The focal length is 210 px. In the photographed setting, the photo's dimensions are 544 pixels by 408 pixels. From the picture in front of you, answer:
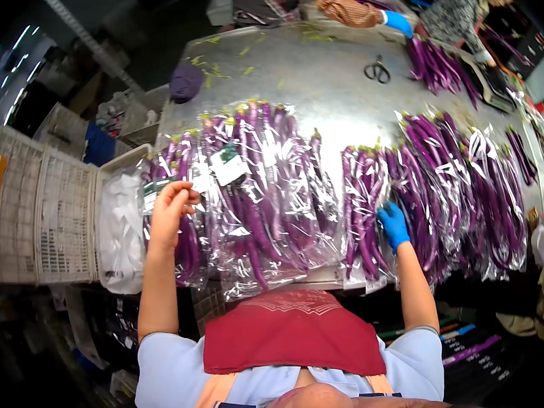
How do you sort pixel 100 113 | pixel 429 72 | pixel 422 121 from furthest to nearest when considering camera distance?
pixel 100 113 → pixel 429 72 → pixel 422 121

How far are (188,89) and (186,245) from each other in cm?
56.9

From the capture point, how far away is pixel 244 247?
0.428 m

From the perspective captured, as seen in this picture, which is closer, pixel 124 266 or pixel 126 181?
pixel 124 266

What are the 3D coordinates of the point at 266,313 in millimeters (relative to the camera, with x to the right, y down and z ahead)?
(-8, 156, 268)

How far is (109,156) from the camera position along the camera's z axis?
1086 mm

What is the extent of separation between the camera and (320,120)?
585 millimetres

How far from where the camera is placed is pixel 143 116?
1.530 m

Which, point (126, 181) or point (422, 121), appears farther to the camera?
point (126, 181)

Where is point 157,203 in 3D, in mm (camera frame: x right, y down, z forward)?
(-190, -1, 310)

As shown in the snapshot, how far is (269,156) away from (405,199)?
362 mm

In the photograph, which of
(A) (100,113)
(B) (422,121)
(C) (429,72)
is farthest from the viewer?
(A) (100,113)

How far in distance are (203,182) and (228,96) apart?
0.395 meters

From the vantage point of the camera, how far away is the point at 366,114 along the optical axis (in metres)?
0.578

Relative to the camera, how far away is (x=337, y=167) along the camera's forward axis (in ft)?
1.774

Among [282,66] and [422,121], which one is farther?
[282,66]

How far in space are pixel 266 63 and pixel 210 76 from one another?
0.216 metres

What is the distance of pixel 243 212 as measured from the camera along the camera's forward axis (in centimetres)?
43.1

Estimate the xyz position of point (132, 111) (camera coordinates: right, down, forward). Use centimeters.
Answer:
(-123.4, -81.1, 141.0)

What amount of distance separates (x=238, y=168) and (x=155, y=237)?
201 mm

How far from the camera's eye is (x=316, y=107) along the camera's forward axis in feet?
1.946

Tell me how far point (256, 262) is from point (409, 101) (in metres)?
0.735

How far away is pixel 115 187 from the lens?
72.2 centimetres
